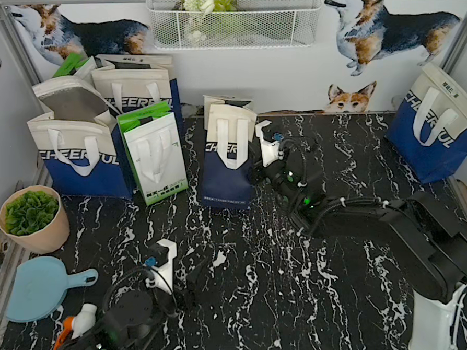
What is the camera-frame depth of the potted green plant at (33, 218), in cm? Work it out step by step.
Physical span: about 15.8 cm
Edges: (33, 184), (33, 252)
Span in the image = 252 - 184 = 68 px
Focal length: about 390 px
Depth = focal length * physical span / span in the image = 390 * 15.8 / 68 = 90.6 cm
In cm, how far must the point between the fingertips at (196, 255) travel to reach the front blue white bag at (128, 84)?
46.9
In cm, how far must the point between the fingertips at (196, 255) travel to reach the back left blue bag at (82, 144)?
35.9
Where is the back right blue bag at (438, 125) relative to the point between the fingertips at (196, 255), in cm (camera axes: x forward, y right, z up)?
18.5, 59.3, 27.7
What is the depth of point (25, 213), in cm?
89.3
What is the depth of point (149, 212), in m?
1.023
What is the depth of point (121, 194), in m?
1.028
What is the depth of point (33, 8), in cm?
98.3
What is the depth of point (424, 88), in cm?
100.1
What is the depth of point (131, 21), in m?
1.020
